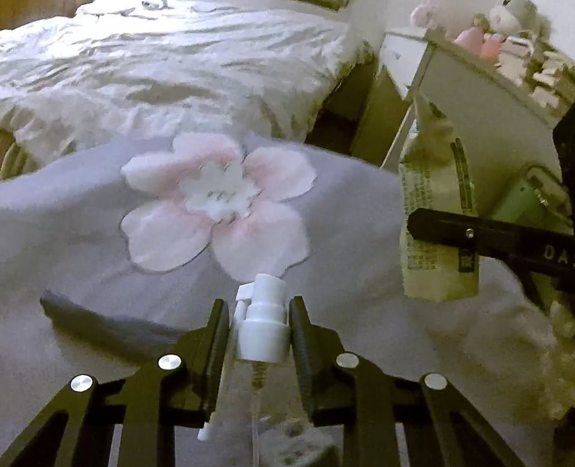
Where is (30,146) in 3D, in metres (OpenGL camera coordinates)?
(-0.409, 0.145, -0.317)

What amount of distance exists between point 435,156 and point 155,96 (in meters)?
0.518

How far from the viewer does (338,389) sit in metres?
0.073

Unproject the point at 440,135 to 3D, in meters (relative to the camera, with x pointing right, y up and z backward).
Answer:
(0.093, 0.059, -0.152)

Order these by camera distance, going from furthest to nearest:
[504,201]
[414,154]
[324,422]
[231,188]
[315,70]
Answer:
1. [315,70]
2. [504,201]
3. [231,188]
4. [414,154]
5. [324,422]

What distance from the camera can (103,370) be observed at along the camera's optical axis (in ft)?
0.359

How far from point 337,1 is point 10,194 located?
1802 millimetres

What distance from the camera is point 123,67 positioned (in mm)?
551

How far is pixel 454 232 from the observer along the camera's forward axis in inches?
5.56

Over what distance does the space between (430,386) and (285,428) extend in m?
0.083

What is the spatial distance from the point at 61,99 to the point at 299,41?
1.064m

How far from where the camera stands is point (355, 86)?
1.556 metres

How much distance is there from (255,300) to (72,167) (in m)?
0.190

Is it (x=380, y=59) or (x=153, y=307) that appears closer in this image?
(x=153, y=307)

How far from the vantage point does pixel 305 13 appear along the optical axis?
1271 mm

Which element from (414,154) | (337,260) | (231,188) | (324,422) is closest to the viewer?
(324,422)

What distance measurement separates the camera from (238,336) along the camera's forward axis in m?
0.108

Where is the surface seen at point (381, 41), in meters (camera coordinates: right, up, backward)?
(0.574, 1.109, -1.365)

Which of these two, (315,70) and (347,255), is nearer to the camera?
(347,255)

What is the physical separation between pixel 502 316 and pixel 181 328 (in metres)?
0.246

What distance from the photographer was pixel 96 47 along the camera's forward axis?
0.852 meters

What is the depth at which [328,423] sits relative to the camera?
0.066 meters

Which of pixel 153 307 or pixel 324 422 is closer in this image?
pixel 324 422
